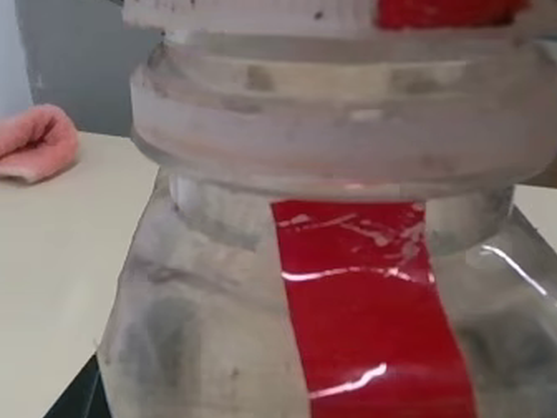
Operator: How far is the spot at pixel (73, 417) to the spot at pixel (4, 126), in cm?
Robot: ~65.6 centimetres
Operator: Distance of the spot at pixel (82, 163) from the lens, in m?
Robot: Maybe 0.674 metres.
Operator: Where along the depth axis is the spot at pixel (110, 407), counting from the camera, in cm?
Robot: About 6.4 centimetres.
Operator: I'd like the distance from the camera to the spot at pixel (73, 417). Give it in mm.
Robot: Depth: 66 millimetres.
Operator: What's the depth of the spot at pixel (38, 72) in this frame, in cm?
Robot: 83.6 centimetres.
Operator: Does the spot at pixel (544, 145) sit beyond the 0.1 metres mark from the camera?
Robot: Nope.
